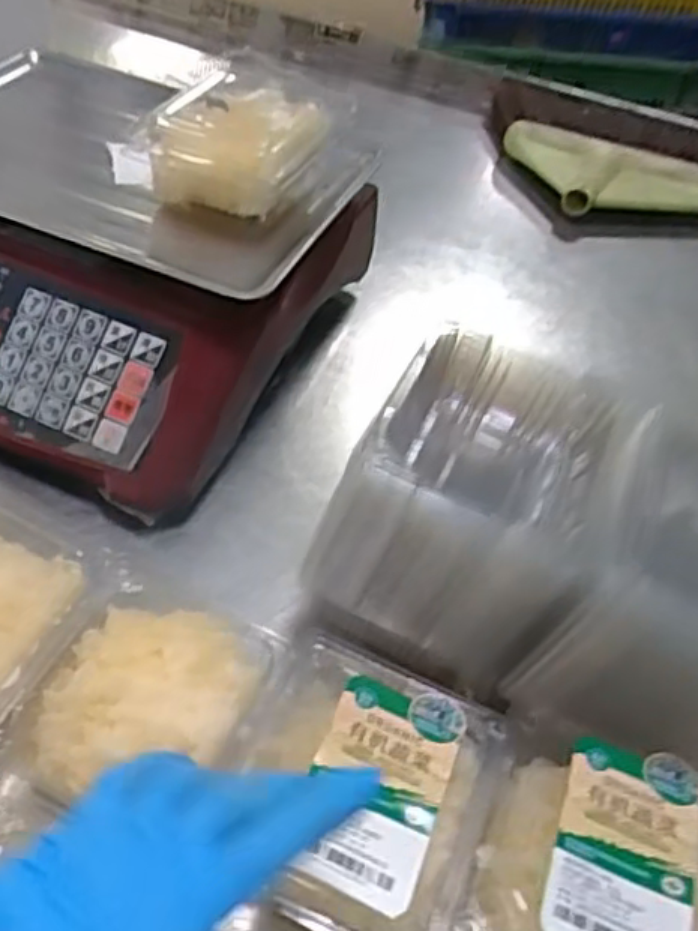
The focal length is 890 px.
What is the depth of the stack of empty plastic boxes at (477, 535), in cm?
48.9
